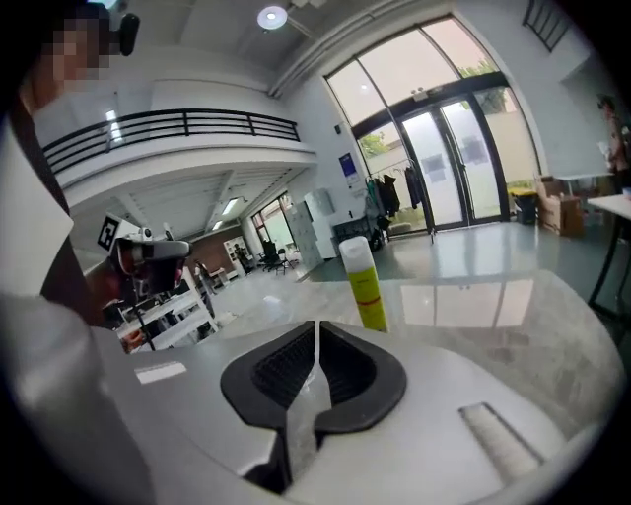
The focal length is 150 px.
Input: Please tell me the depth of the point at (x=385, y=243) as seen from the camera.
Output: 3.06 meters
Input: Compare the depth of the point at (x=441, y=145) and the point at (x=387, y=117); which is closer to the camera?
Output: the point at (x=441, y=145)
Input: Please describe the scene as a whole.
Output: In the foreground, the black jaws of a gripper point toward a yellow cylindrical container with a white cap, which stands on a glossy surface. Behind it is a bright, high-ceilinged room with glass double doors, hanging dark garments, cardboard boxes and a balcony with a black railing. A person stands at the far right, and part of another person, whose face is pixelated, appears at the upper left.
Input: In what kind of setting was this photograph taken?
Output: It was taken indoors, in a spacious, high-ceilinged room with an upper level.
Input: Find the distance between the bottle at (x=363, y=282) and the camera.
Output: 0.26 meters
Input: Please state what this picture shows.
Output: The picture shows a fisheye view past a gripper with black jaws toward a yellow cylindrical container with a white cap, inside a large room with tall glass doors.
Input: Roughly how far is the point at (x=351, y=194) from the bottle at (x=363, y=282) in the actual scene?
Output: 3.14 meters
